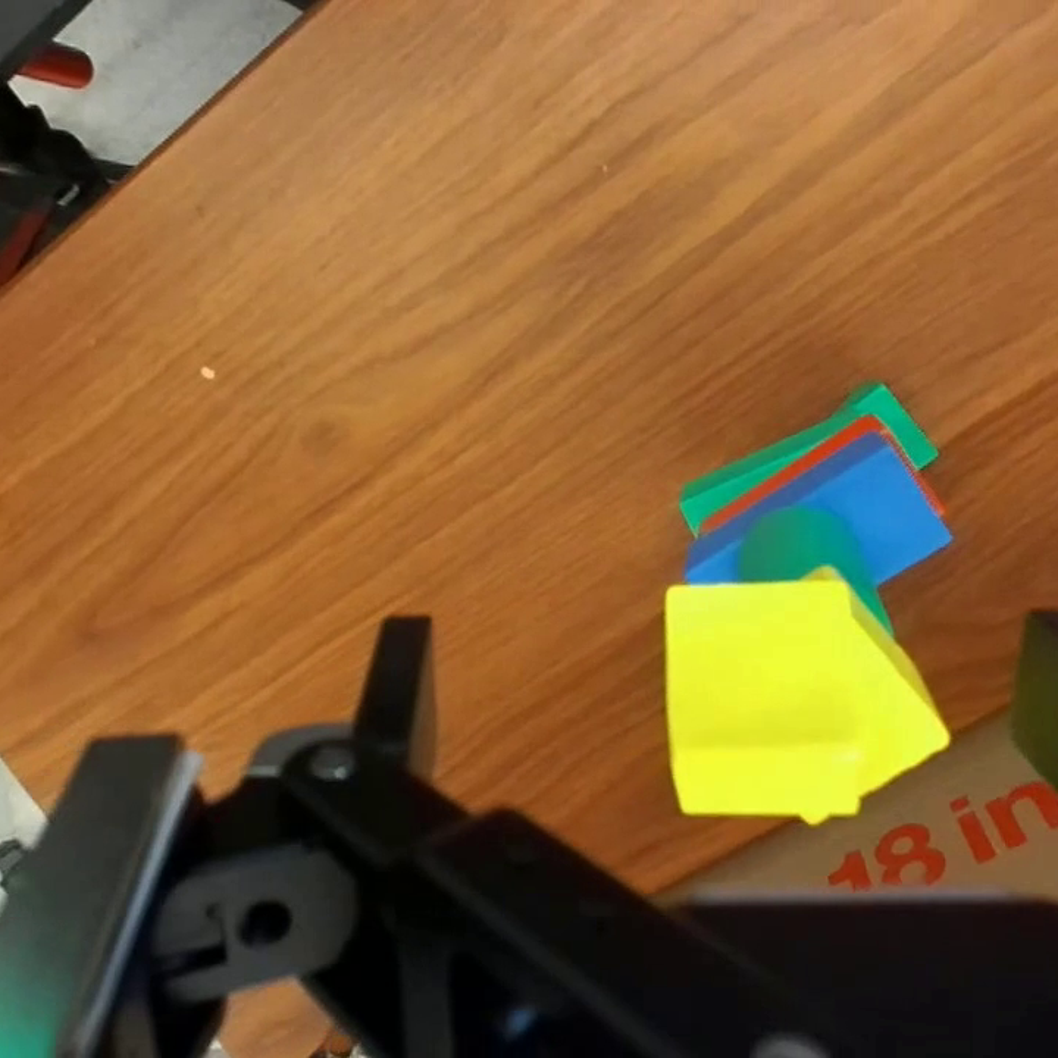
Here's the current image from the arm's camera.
> To pick up the separate yellow block, how wide is it across? Answer in cm.
Close to 4.1 centimetres.
